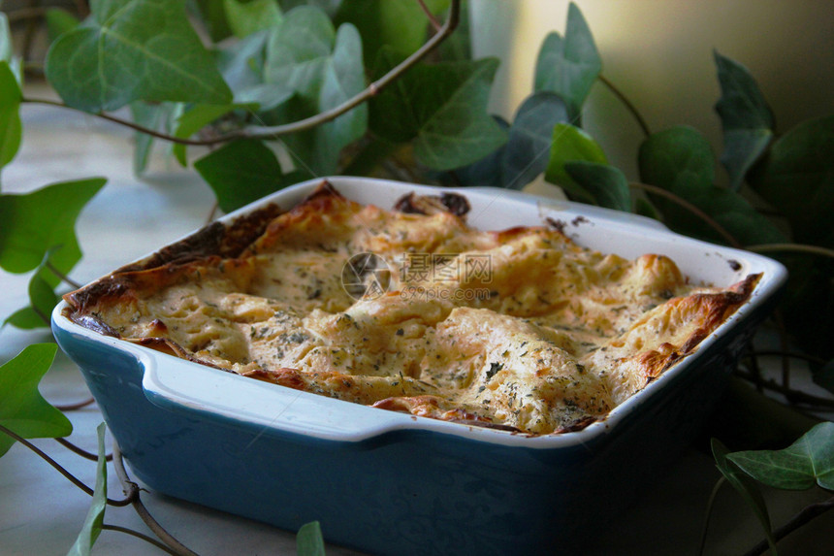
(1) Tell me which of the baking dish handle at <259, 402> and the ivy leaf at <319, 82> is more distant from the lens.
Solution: the ivy leaf
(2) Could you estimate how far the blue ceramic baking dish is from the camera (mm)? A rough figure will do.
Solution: 442 mm
